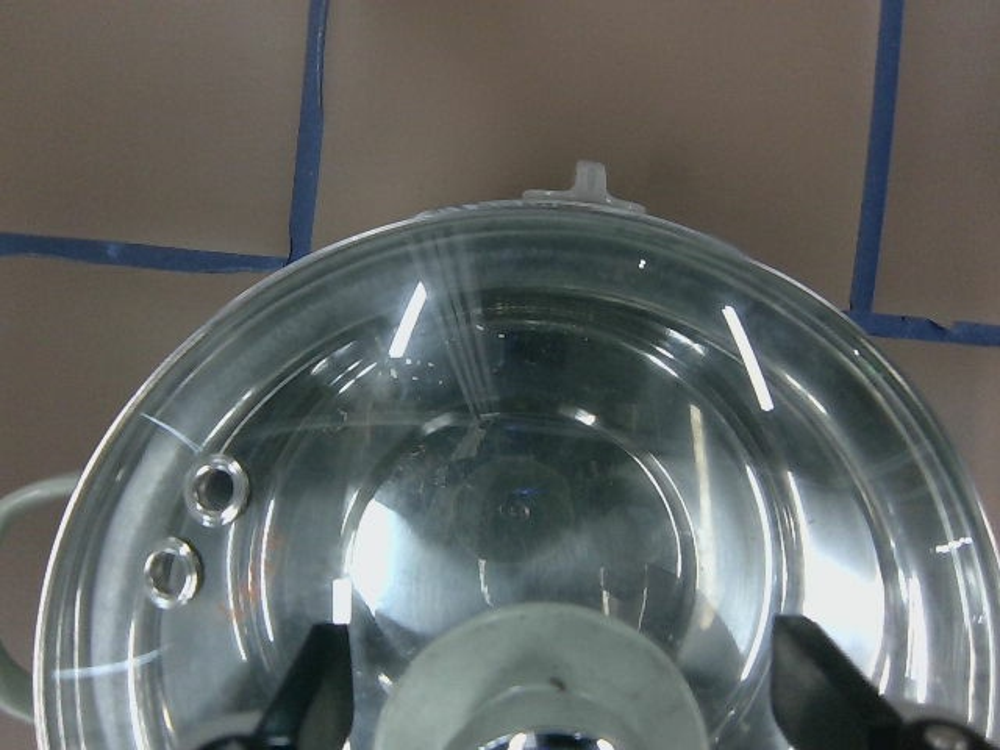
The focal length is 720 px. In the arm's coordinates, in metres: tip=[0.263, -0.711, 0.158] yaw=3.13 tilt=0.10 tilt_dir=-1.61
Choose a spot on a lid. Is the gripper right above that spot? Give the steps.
Lid: at (435, 472)
Spot straight below the gripper: (558, 641)
Gap right in the image ≈ -0.038 m
Gap up in the image ≈ 0.023 m
Image right, in the arm's axes = (cos(yaw), sin(yaw)) = (cos(3.13), sin(3.13)) = (-1.000, 0.012)
Image up, in the arm's axes = (-sin(yaw), cos(yaw)) = (-0.012, -1.000)
Move = gap right · image right + gap up · image up = -0.038 · (-1.000, 0.012) + 0.023 · (-0.012, -1.000) = (0.038, -0.023) m
Goal = tip + move = (0.263, -0.711) + (0.038, -0.023) = (0.301, -0.734) m
Distance to move = √(0.038² + (-0.023)²) = 0.044 m
Lined up (within 0.02 m)? 0.044 ≥ 0.02, so no
